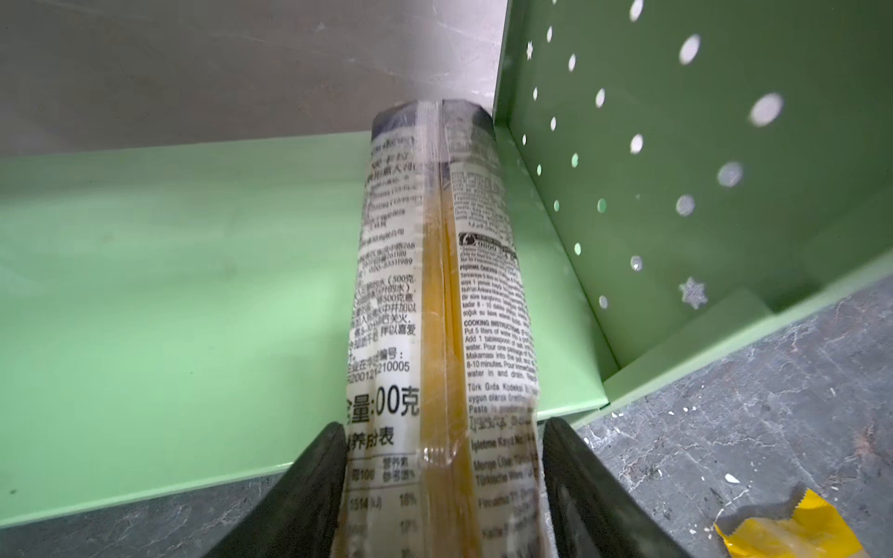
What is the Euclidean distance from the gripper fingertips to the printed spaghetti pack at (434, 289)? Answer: 49 millimeters, roughly.
